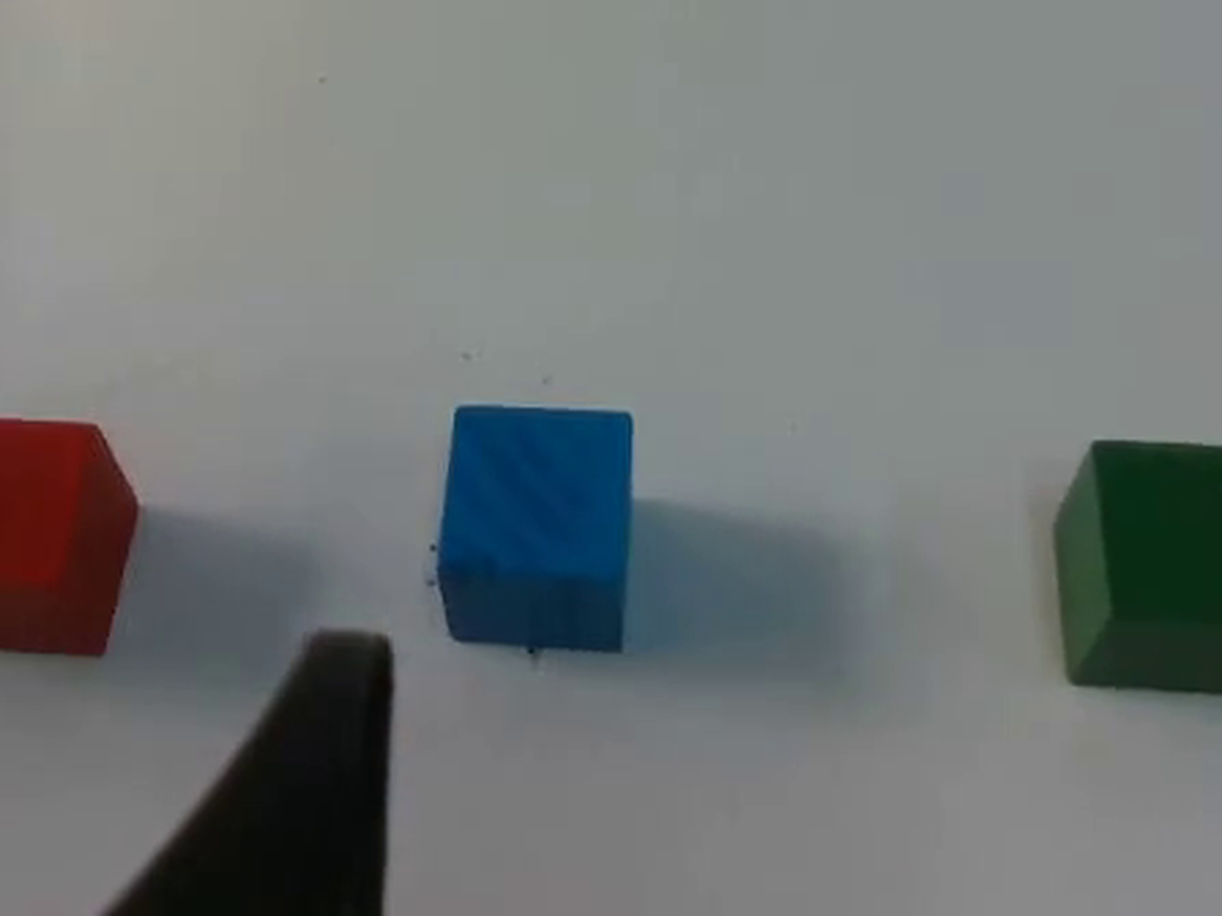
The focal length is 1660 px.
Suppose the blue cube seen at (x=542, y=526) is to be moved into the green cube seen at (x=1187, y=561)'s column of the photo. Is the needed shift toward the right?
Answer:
yes
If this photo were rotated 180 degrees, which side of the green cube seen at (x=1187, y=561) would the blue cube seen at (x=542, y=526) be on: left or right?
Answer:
right
